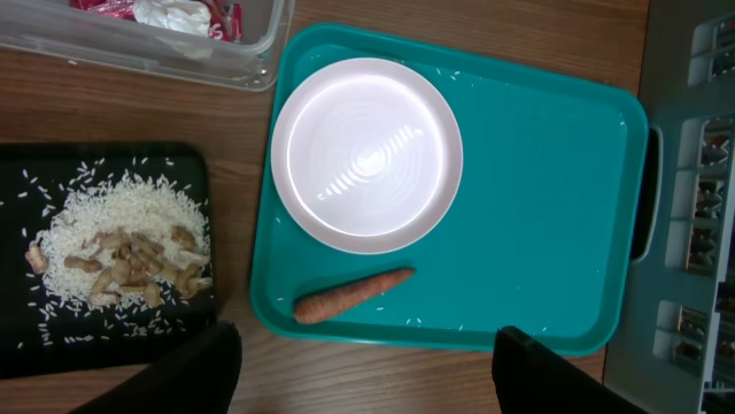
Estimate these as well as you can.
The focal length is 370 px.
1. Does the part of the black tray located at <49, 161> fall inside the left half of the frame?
yes
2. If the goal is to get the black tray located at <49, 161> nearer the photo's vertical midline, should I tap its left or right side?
left
